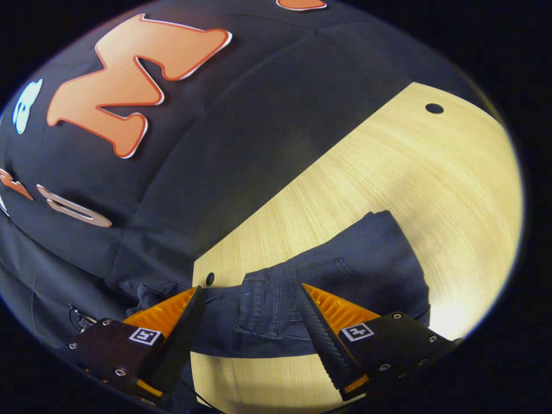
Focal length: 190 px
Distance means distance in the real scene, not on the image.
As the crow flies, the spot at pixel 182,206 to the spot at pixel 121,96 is 34 centimeters.
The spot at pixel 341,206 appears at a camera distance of 36 centimeters.
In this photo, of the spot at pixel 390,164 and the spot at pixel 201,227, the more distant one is the spot at pixel 201,227.
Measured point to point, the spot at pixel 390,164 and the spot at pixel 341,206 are 15 centimeters apart.
